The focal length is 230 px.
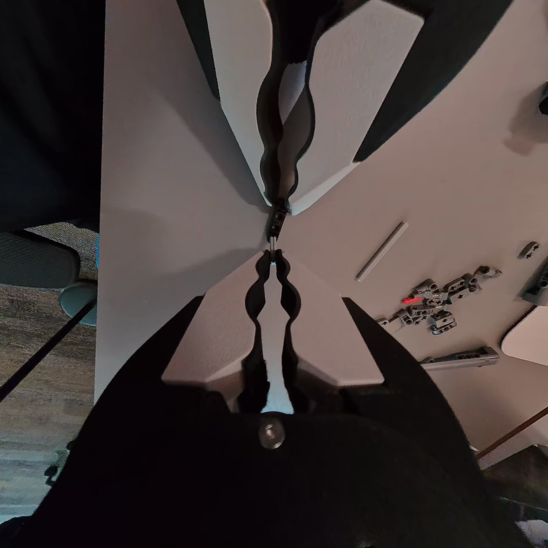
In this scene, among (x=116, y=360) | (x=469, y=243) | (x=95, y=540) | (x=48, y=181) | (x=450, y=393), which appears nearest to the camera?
(x=95, y=540)

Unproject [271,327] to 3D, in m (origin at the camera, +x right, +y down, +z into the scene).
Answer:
(-0.002, 0.050, 0.212)

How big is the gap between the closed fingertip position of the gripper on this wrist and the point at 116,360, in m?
0.185

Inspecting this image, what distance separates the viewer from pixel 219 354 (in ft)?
0.231

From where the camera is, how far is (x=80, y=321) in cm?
102.1

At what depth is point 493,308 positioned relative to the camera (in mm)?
225

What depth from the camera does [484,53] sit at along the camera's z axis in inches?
5.03

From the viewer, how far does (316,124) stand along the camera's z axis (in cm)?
8.4

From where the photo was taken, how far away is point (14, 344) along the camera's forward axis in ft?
3.581

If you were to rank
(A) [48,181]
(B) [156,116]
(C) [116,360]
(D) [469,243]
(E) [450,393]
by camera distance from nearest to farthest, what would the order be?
1. (B) [156,116]
2. (A) [48,181]
3. (D) [469,243]
4. (C) [116,360]
5. (E) [450,393]

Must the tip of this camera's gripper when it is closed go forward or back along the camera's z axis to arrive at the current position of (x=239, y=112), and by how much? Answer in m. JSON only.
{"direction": "back", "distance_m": 0.057}

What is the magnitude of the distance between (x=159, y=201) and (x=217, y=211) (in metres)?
0.037

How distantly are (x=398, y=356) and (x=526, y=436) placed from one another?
0.540 m

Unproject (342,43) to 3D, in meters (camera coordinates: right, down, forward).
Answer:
(0.019, -0.063, 0.063)

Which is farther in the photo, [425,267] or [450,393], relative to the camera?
[450,393]

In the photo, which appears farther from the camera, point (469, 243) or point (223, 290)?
point (469, 243)

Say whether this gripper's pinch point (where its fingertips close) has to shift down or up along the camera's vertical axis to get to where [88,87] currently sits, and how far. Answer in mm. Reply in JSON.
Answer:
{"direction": "up", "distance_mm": 92}

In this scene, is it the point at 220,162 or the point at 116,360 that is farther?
the point at 116,360

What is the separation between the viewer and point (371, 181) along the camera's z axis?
0.156 metres

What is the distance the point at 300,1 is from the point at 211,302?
0.350 feet

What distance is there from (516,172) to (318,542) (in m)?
0.236

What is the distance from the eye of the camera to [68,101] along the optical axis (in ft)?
0.450

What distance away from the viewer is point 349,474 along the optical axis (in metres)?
0.044

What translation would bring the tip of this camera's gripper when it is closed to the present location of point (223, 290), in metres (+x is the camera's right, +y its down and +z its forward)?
(-0.022, 0.022, -0.056)

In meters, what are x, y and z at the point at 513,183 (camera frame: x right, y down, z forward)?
(0.172, -0.066, 0.166)

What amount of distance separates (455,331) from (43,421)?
83.02 inches

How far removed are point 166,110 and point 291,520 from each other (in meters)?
0.171
